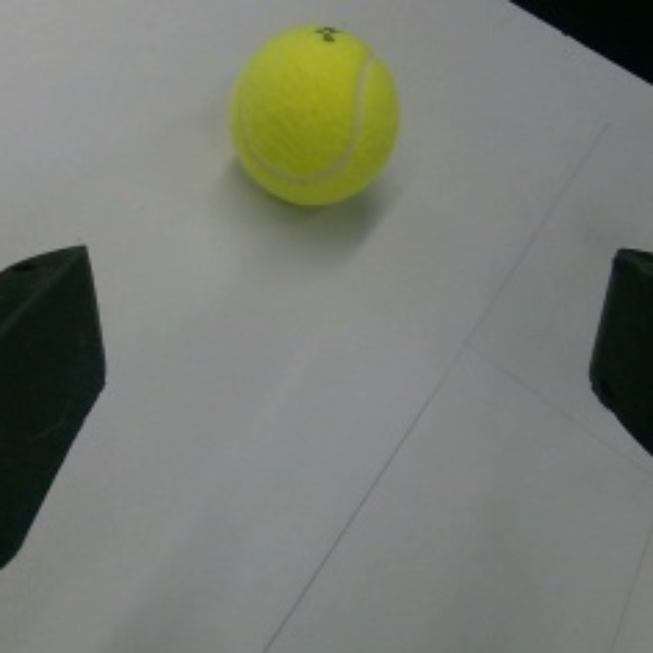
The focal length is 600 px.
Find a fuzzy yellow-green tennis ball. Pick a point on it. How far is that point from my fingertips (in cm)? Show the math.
Where the fingertips would meet: pixel (336, 306), depth ≈ 10.8 cm
Fuzzy yellow-green tennis ball: pixel (316, 109), depth ≈ 20.9 cm
Ahead = object depth − fingertip depth = 20.9 − 10.8 = 10.1 cm
Right of the fingertips ≈ -0.2 cm
Down from the fingertips ≈ -7.3 cm
Total distance = √(ahead² + right² + down²) = √(10.1² + (-0.2)² + (-7.3)²) = 12.5 cm
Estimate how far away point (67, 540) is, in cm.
17.5
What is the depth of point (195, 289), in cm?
22.7
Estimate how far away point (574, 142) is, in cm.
32.4
